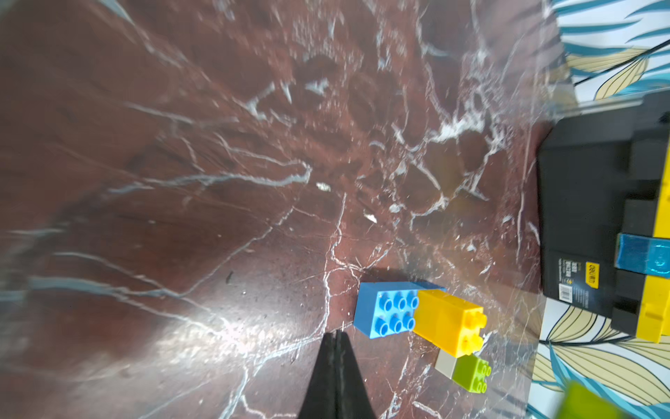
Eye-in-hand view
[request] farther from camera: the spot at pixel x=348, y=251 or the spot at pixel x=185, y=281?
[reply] I'd go with the spot at pixel x=348, y=251.
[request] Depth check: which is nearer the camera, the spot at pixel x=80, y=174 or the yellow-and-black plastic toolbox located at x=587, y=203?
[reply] The spot at pixel x=80, y=174.
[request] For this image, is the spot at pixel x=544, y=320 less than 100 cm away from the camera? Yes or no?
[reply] yes
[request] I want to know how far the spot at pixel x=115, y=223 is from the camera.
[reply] It's 9.5 cm away.
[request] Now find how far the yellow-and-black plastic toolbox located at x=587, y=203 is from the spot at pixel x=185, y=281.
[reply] Straight line: 55.3 cm.
